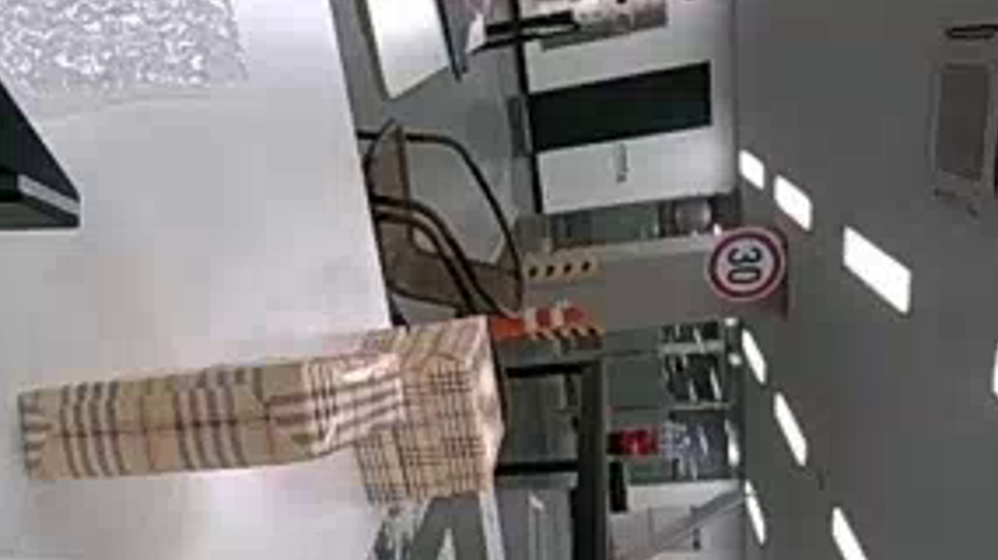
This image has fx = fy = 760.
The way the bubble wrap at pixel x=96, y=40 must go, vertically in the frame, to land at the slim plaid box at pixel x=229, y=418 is down.
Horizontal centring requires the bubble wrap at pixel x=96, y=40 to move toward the right.
